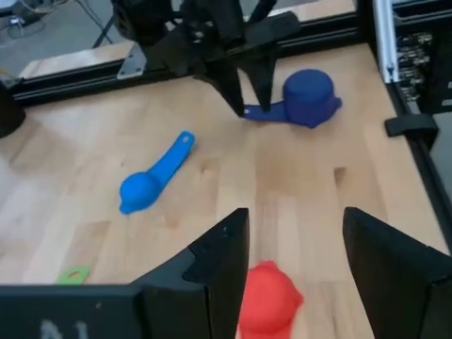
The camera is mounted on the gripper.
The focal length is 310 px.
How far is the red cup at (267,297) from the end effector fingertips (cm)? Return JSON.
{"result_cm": 17.2}
